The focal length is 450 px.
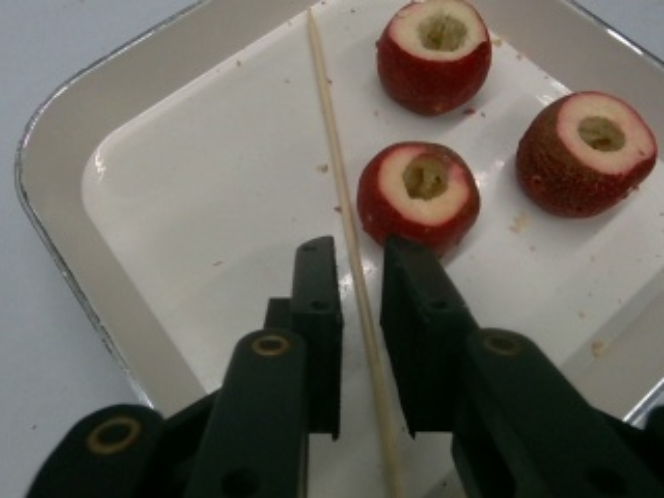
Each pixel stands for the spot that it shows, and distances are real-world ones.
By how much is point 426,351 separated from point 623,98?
0.107 m

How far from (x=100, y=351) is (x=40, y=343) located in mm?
17

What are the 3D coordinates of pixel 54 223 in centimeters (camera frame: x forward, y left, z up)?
(11.0, 7.0, 0.7)

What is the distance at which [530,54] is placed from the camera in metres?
0.141

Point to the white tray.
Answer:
(69, 125)

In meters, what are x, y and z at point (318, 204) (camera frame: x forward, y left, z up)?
(0.124, 0.004, 0.012)

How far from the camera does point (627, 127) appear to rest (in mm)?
110

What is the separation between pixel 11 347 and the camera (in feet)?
0.371

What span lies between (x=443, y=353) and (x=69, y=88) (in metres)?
0.119

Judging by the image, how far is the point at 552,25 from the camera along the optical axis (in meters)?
0.134

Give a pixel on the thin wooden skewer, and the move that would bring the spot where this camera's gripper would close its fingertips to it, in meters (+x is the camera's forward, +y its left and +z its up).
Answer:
(345, 196), offset (0.010, 0.001, 0.022)

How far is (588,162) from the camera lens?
10.4 cm

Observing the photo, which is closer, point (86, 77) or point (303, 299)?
point (303, 299)

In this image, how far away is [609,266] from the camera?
0.386 ft

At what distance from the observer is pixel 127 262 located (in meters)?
0.119

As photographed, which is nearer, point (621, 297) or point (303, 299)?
point (303, 299)

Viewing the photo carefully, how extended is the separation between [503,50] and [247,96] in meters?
0.081

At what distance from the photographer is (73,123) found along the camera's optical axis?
0.124 m
